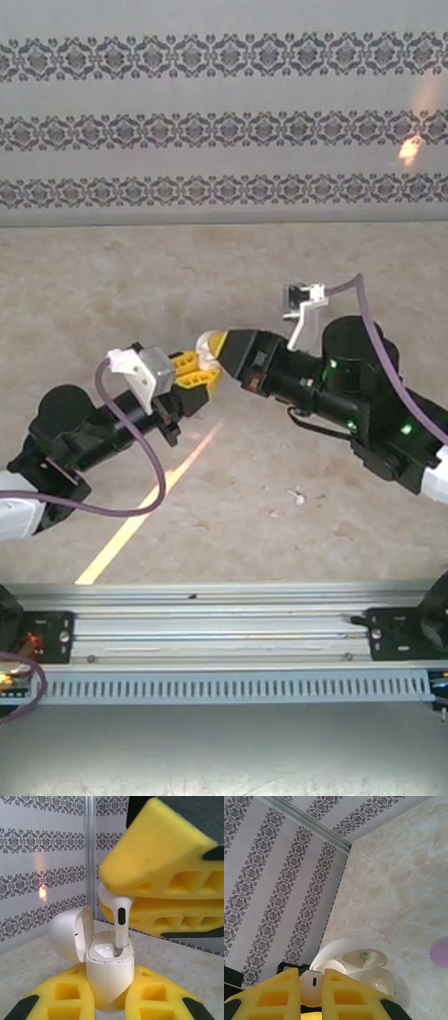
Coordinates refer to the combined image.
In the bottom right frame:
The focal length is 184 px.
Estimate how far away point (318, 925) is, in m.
0.797
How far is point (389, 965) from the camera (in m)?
0.423
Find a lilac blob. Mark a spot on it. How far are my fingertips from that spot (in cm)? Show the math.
Where the fingertips would meet: pixel (312, 979), depth: about 9.3 cm
Lilac blob: pixel (446, 954), depth: about 30.5 cm
Forward = object depth - fingertip depth = 30.5 - 9.3 = 21.2 cm
Right of the fingertips: about 22.7 cm
Down from the fingertips: about 3.9 cm
Distance = sqrt(forward^2 + right^2 + down^2) = sqrt(21.2^2 + 22.7^2 + 3.9^2) = 31.3 cm
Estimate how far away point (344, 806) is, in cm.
66.1
